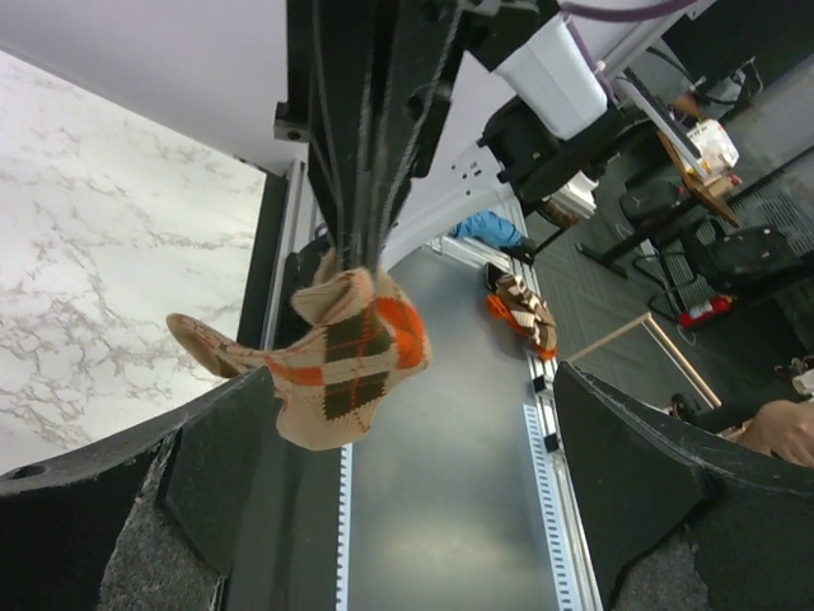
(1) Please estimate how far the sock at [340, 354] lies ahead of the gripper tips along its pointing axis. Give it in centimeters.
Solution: Roughly 3.0 centimeters
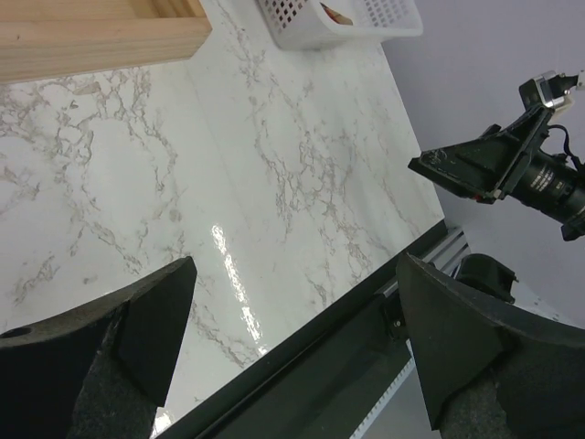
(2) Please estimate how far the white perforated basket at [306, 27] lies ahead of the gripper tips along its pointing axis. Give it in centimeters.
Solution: Roughly 38.9 centimeters
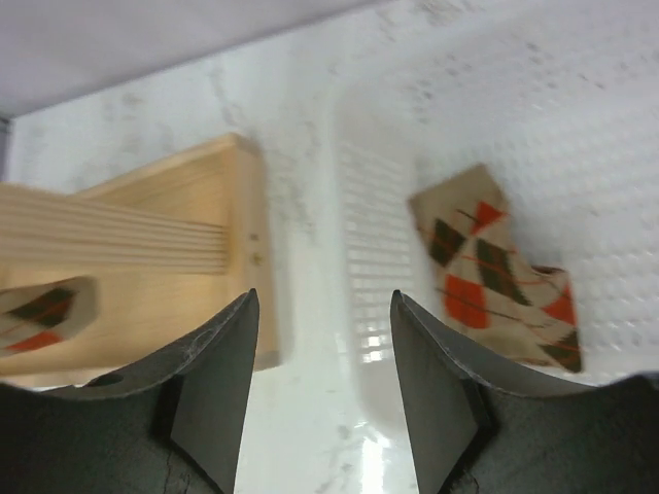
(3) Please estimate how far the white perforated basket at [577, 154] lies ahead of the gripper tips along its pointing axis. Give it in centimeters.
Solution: Roughly 17.5 centimeters
